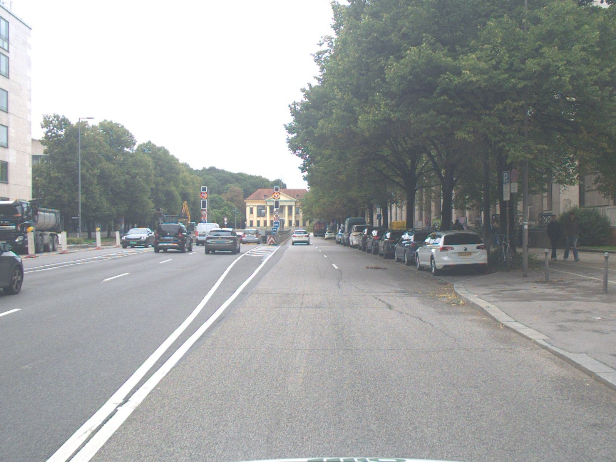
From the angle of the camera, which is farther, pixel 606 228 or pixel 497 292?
pixel 606 228

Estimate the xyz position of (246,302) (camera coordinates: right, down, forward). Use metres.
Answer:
(-1.26, 1.39, 12.82)

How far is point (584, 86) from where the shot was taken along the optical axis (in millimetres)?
16402

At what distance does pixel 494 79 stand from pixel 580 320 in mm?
8529

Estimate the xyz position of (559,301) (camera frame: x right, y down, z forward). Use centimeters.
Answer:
(478, 128, 1171)

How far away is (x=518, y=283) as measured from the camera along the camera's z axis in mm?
15707

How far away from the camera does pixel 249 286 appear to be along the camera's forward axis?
1620cm

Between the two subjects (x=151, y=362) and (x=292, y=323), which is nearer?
(x=151, y=362)

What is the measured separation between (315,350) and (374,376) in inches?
58.4

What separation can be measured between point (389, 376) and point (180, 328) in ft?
12.9

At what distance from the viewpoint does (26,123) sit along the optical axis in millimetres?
60077

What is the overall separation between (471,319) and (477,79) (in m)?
8.11

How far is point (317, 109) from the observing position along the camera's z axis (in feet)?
70.5

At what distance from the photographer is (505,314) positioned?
1055 cm

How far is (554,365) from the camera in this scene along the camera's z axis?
6.98 metres

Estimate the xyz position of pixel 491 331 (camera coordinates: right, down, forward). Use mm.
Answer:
(2736, 1428, 9196)

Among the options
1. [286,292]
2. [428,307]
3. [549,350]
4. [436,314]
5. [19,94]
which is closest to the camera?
[549,350]

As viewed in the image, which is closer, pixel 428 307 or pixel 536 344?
pixel 536 344

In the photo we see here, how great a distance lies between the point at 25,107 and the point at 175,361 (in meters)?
60.0

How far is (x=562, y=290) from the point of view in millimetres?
13488

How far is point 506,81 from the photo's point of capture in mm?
16823

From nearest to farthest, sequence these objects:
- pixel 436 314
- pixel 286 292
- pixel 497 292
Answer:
1. pixel 436 314
2. pixel 497 292
3. pixel 286 292

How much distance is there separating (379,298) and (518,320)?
4.06m
